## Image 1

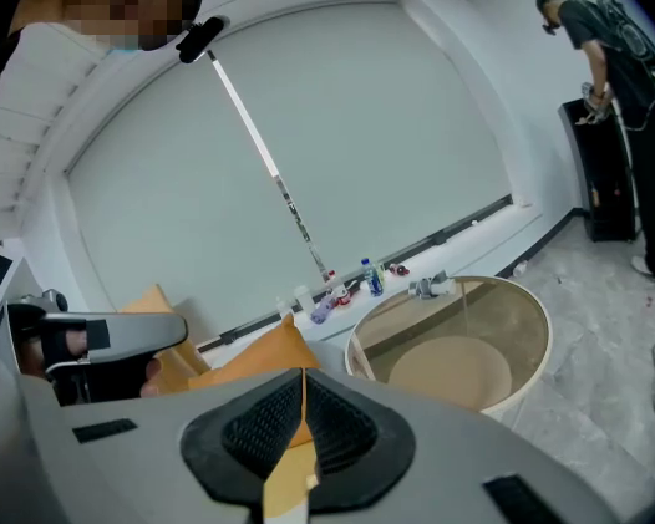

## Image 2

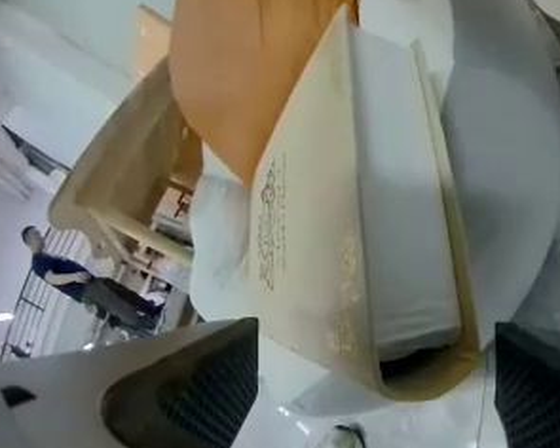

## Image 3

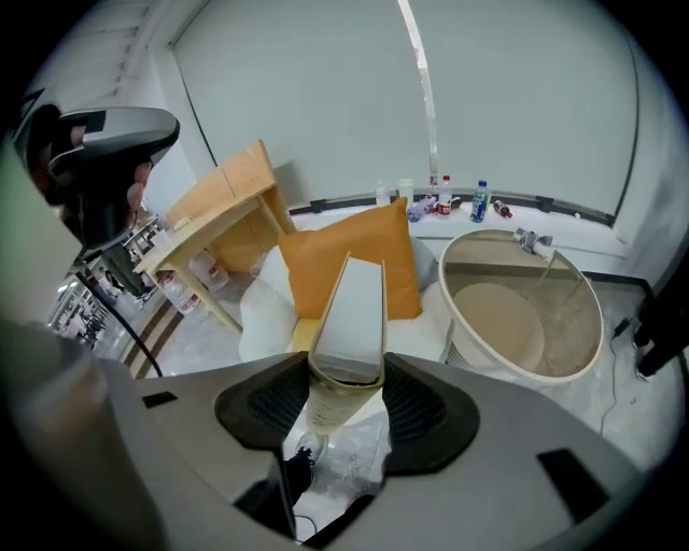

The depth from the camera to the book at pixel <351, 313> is 4 in.
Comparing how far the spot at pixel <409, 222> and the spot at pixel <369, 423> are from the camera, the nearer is the spot at pixel <369, 423>.
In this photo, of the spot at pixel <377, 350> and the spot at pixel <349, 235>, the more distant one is the spot at pixel <349, 235>.
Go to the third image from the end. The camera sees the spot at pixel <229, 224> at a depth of 41 in.
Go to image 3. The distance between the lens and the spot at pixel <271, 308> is 27 in.
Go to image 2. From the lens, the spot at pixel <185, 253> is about 37 in away.
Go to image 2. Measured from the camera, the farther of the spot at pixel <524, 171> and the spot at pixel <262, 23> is the spot at pixel <262, 23>.
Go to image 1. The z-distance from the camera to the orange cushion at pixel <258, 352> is 20 in.
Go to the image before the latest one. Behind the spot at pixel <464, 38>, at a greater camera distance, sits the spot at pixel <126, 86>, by 65 in.
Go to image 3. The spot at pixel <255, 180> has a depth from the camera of 34 in.
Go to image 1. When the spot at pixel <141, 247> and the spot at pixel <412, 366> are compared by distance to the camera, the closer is the spot at pixel <412, 366>.
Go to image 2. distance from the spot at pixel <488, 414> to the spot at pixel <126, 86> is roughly 90 in
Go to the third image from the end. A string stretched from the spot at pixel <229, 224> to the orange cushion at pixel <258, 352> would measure 33 in.
